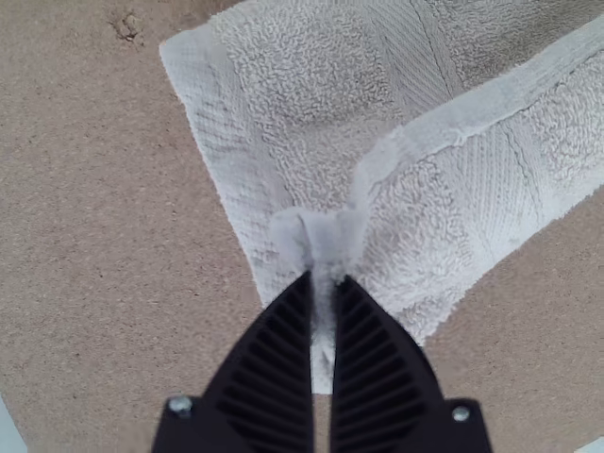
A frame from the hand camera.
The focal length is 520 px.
How far does the camera sit from the surface at (293, 141)?
roughly 6.7 inches
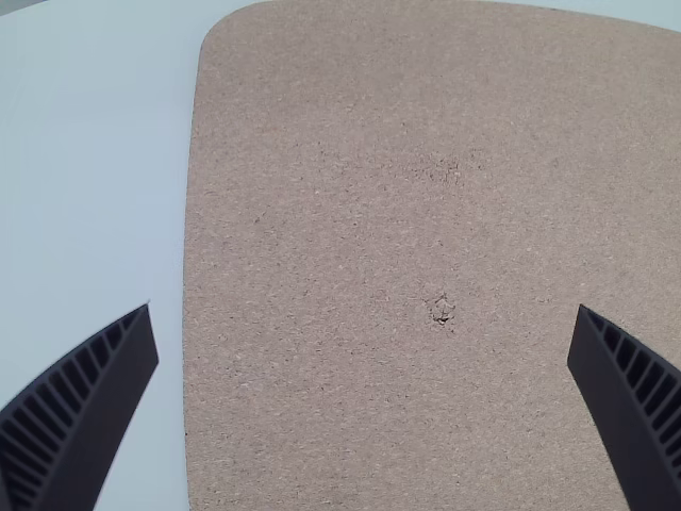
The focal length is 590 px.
How far does the camera sit from the surface at (16, 108)?
roughly 11.3 inches
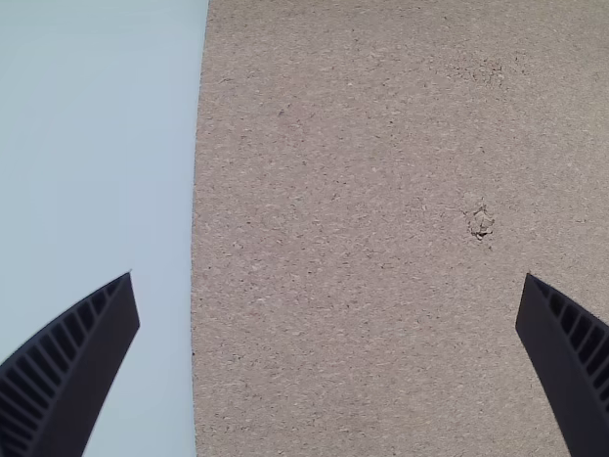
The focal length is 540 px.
How far does the camera sit from the surface at (31, 165)?
roughly 8.8 inches
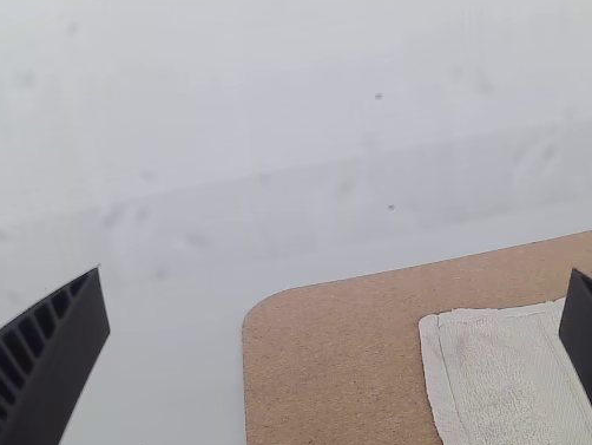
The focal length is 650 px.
How far does the camera sit from the surface at (467, 85)?
roughly 27.4 inches
